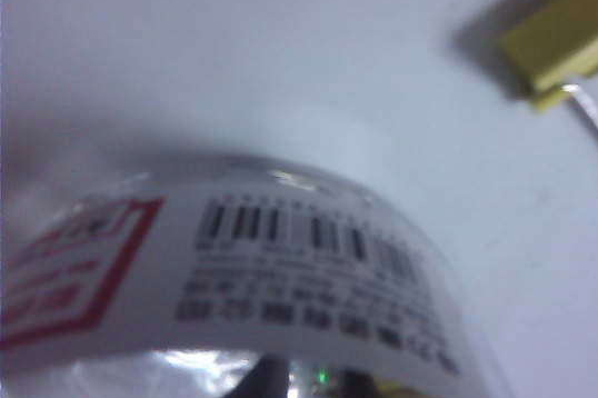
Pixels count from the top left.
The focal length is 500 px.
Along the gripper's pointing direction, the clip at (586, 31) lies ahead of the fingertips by 1.0 cm.
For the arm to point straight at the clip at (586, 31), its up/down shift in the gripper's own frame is 5.9 cm up.
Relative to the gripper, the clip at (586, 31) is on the right.
